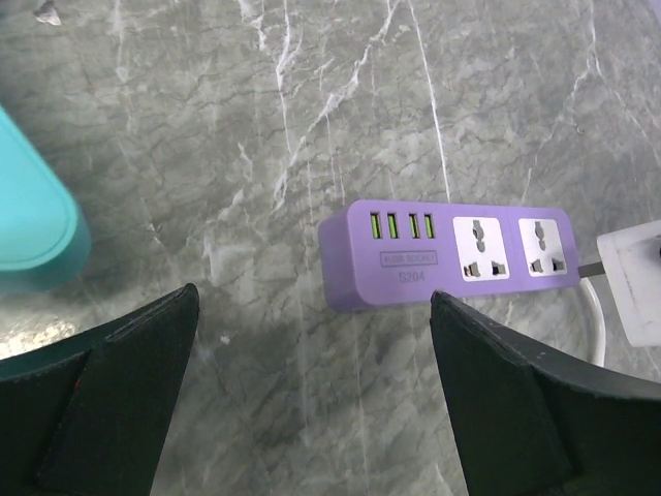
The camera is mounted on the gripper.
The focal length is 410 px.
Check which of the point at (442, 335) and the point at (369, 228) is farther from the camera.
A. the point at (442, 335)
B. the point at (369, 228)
B
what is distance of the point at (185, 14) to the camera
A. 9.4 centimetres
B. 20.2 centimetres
B
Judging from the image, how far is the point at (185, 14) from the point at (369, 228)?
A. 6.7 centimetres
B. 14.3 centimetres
B
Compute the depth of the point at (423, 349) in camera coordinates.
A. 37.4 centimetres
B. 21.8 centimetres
B
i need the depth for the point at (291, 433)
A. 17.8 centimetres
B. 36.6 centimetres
A
